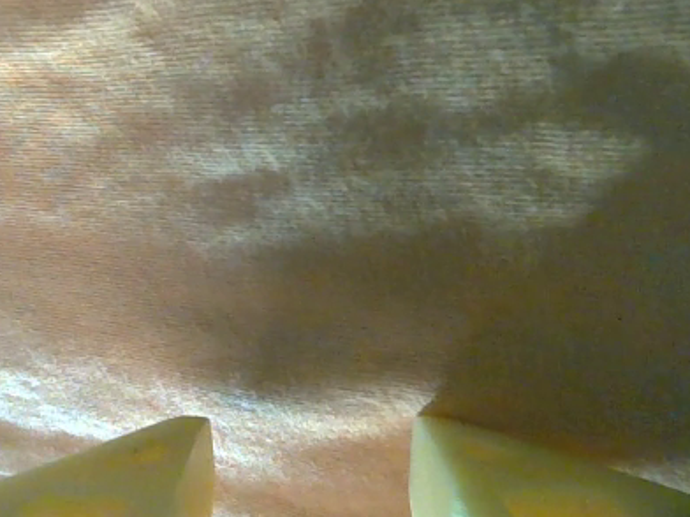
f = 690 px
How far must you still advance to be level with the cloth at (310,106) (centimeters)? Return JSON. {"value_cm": 1}
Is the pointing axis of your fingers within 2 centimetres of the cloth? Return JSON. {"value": false}
